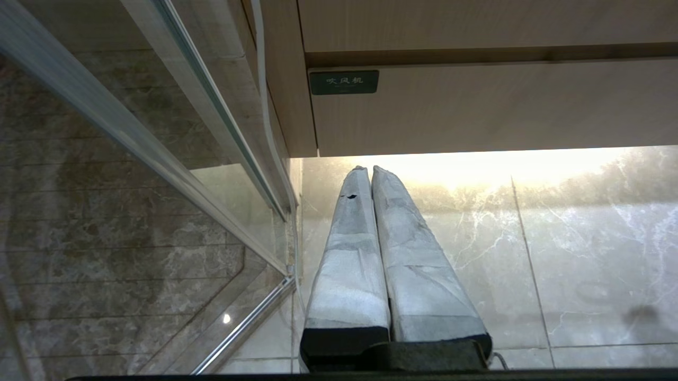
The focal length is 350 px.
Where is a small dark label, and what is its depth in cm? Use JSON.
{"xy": [344, 82], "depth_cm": 46.8}
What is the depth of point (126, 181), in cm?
90.4
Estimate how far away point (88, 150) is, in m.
0.941
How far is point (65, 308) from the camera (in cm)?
80.7
